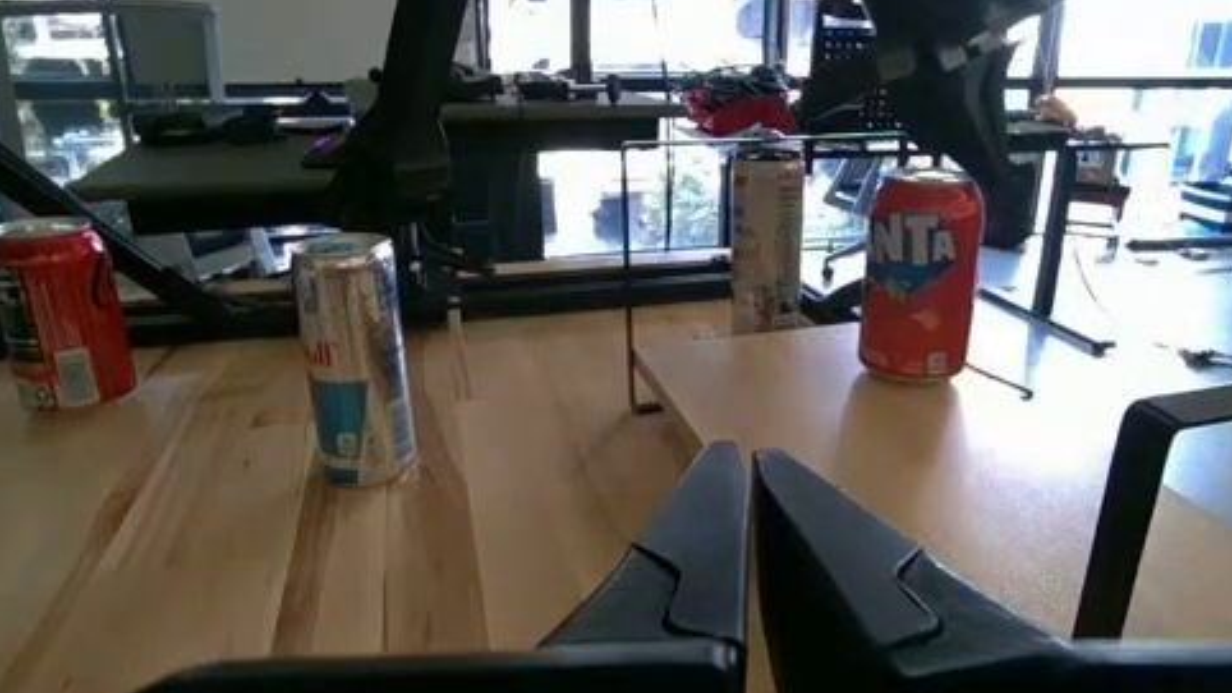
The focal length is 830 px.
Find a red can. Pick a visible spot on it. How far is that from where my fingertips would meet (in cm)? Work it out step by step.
Where the fingertips would meet: pixel (771, 484), depth: about 10.9 cm
Red can: pixel (49, 280), depth: about 51.1 cm
Ahead = object depth - fingertip depth = 51.1 - 10.9 = 40.2 cm
Right of the fingertips: about -40.8 cm
Down from the fingertips: about -5.7 cm
Straight-line distance = sqrt(ahead^2 + right^2 + down^2) = sqrt(40.2^2 + (-40.8)^2 + (-5.7)^2) = 57.6 cm
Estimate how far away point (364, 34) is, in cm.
320.1
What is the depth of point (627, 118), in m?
1.162
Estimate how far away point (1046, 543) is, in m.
0.353
